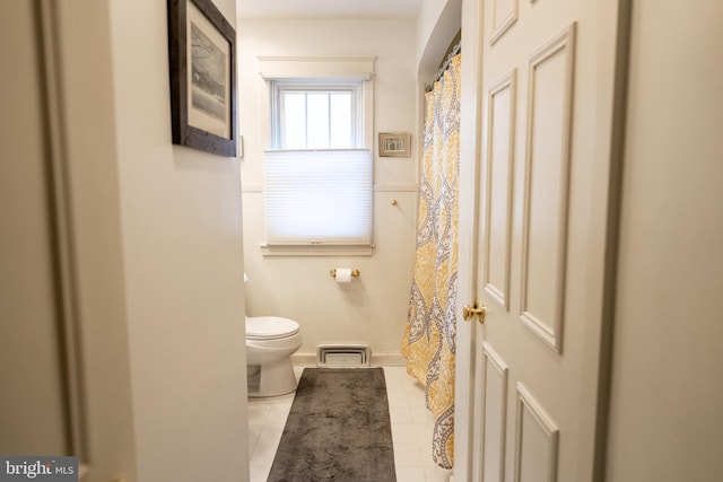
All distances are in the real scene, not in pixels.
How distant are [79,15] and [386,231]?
2.49 m

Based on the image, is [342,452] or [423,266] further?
[423,266]

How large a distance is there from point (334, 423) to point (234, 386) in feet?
3.78

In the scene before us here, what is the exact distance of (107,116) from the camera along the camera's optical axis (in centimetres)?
51

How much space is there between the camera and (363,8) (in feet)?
8.41

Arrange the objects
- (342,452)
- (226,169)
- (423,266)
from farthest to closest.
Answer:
(423,266) > (342,452) > (226,169)

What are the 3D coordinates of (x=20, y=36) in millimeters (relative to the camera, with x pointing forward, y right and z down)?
(397, -352, -211)

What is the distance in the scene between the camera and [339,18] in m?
2.71

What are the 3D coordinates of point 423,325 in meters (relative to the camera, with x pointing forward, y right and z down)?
(2.58, 0.41, 0.57)

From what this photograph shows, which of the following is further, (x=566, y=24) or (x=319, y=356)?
(x=319, y=356)

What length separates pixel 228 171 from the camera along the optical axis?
1160 mm

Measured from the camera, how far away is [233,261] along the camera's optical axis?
1198 mm

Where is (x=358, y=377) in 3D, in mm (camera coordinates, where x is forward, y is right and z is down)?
(2764, -20, 984)

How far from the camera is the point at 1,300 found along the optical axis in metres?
0.39

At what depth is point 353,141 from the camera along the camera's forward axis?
2904 mm

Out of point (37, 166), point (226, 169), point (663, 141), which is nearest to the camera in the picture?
point (37, 166)

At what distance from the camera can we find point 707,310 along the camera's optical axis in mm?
451

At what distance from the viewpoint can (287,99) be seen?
114 inches

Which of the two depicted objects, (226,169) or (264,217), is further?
(264,217)

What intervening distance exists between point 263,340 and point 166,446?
5.34 ft

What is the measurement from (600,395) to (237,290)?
3.32ft

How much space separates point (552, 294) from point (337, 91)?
2.49m

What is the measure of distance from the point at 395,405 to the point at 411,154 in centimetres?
173
